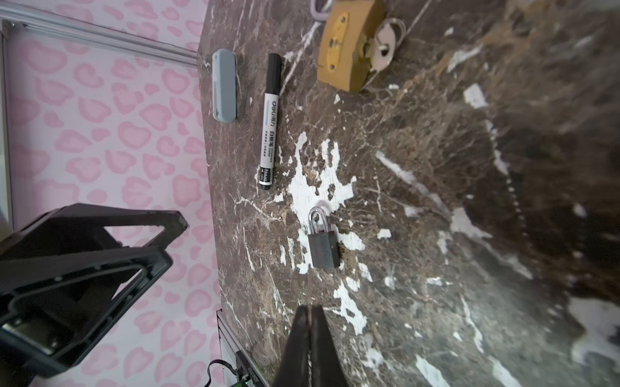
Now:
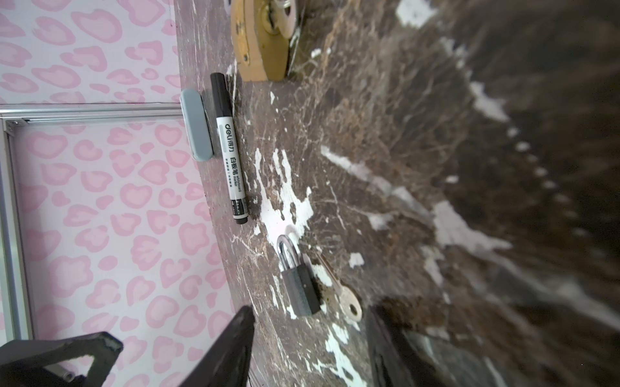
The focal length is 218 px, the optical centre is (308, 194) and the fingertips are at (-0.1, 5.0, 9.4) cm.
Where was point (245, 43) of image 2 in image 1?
[336, 56]
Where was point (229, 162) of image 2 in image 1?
[268, 134]
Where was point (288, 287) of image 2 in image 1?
[312, 247]
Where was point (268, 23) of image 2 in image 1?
[362, 52]
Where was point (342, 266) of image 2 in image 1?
[370, 237]
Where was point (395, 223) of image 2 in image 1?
[424, 214]
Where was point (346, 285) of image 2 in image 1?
[370, 250]
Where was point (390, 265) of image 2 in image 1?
[412, 239]
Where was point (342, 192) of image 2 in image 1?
[386, 186]
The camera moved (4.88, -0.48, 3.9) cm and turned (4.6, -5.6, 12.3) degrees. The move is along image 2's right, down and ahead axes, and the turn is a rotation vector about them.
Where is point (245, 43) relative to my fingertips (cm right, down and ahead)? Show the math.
In image 1: (336, 56)
Lens distortion: small
Without the rotation = (336, 56) rotated by (-4.6, 5.6, -12.3) degrees = (329, 73)
Shift in x = 329 - 245 = 84 px
Pixels from centre = 329 - 308 = 21 px
Depth = (focal length * move right - pixels from centre * move ahead) / shift = (218 * 4.88 - 21 * 3.9) / 84 = (1063.84 - 81.9) / 84 = 981.94 / 84 = 11.7 cm
Right of the camera ≈ -3.4 cm
Down from the camera ≈ -7.7 cm
From the fingertips = (right, down, depth) - fingertips = (-3.4, -7.7, 11.7) - (-0.1, 5.0, 9.4) = (-3.3, -12.7, 2.3) cm
Would closing now pinch that exact spot? no
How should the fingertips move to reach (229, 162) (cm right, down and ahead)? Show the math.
In image 1: (268, 134)
Lens distortion: small
Without the rotation = (268, 134) rotated by (-4.6, 5.6, -12.3) degrees = (280, 160)
Shift in x = 280 - 229 = 51 px
Pixels from centre = 280 - 308 = -28 px
Depth = (focal length * move right - pixels from centre * move ahead) / shift = (218 * 4.88 - (-28) * 3.9) / 51 = (1063.84 - (-109.2)) / 51 = 1173.04 / 51 = 23.0 cm
Right of the camera ≈ -8.3 cm
Down from the camera ≈ -3.2 cm
From the fingertips = (right, down, depth) - fingertips = (-8.3, -3.2, 23.0) - (-0.1, 5.0, 9.4) = (-8.2, -8.2, 13.6) cm
Would closing now pinch that exact spot? no
